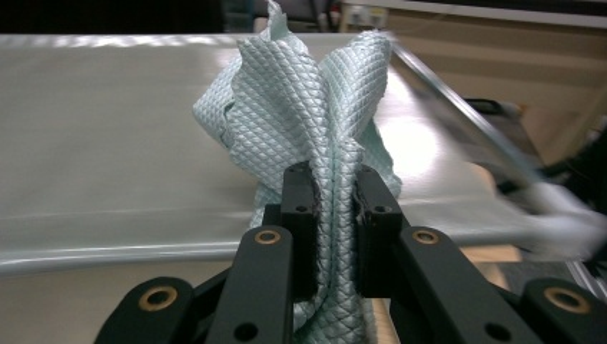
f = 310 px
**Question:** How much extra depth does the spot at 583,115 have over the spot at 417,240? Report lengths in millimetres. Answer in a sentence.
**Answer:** Depth difference is 1350 millimeters.

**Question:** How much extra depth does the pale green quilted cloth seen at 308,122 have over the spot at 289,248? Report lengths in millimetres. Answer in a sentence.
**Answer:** Depth difference is 33 millimeters.

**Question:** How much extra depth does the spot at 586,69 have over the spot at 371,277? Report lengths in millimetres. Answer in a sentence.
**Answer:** Depth difference is 1238 millimeters.

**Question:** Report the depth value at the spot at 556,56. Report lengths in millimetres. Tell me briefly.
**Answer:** Roughly 1317 millimeters.

